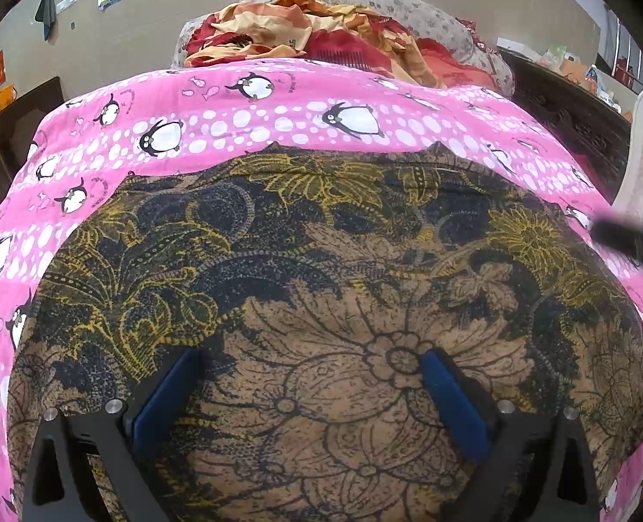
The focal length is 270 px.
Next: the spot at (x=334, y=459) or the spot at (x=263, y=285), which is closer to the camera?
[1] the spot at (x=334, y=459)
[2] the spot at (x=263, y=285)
[1] the spot at (x=334, y=459)

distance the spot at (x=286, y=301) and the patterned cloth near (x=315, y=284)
0.015 metres

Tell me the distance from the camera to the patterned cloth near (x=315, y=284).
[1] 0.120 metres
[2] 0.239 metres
[1] 0.120 metres

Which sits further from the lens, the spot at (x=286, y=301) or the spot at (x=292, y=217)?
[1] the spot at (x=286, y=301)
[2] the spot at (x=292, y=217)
[2] the spot at (x=292, y=217)

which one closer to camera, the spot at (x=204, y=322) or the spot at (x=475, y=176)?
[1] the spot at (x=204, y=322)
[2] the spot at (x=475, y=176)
[1] the spot at (x=204, y=322)

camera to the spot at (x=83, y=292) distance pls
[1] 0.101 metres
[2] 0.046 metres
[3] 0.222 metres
[1] 0.101 metres

